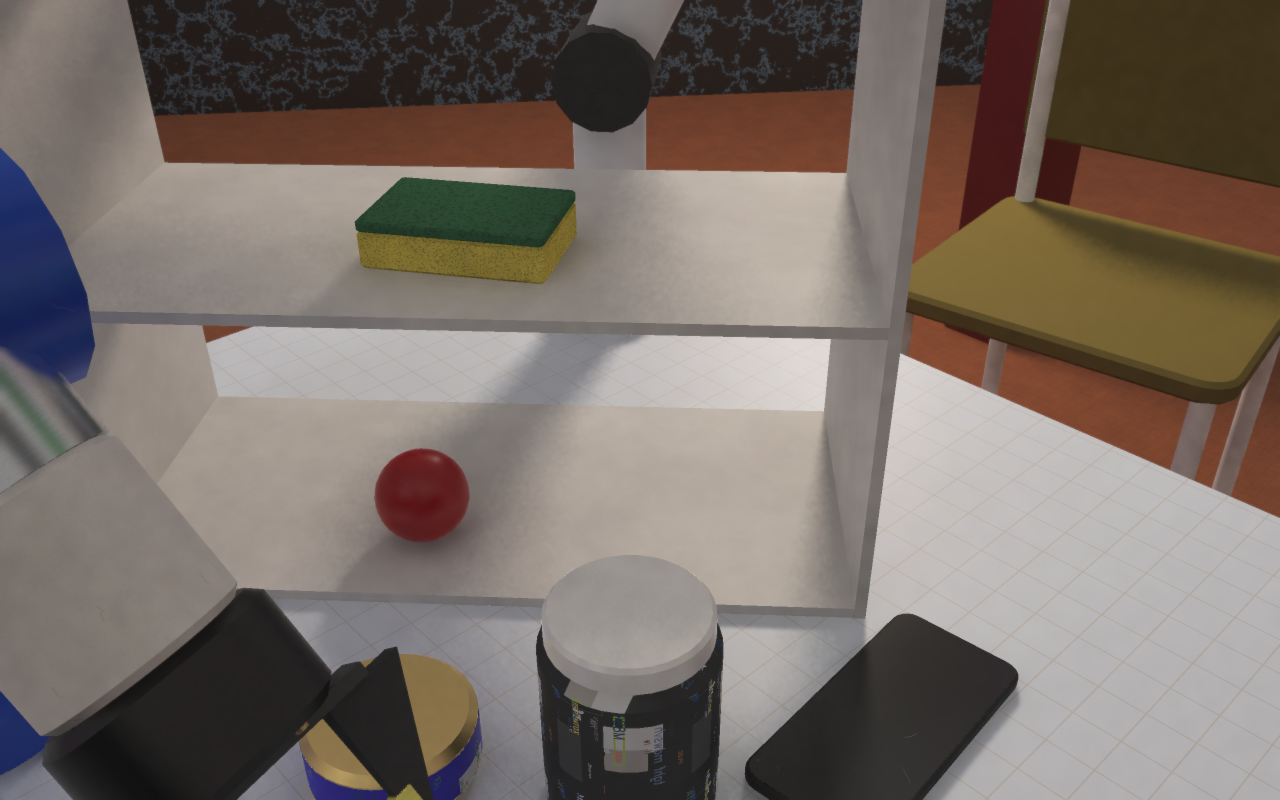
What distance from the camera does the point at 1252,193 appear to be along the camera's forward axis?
9.831ft

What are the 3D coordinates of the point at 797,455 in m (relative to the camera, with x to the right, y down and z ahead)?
(0.107, 0.038, 0.785)

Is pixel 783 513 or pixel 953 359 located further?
pixel 953 359

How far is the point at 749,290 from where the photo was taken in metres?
0.595

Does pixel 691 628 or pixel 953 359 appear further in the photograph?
pixel 953 359

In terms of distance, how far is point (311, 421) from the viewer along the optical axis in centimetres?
82.4

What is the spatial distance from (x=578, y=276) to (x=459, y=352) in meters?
0.332

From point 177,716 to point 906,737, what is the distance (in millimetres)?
364

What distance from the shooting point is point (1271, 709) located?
1.961ft

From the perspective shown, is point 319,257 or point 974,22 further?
point 974,22

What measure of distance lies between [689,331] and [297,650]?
0.870ft

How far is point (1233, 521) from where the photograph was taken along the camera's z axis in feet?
2.401

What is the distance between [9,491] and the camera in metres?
0.323

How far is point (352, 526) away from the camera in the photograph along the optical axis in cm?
72.0

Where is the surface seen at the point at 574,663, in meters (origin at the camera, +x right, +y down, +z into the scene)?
(-0.027, 0.108, 0.472)

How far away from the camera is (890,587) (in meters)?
0.680

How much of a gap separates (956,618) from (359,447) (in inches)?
16.08

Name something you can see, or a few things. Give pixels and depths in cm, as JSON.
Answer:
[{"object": "sponge", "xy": [468, 230], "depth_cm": 59.4}, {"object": "jar", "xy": [630, 683], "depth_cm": 46.8}]
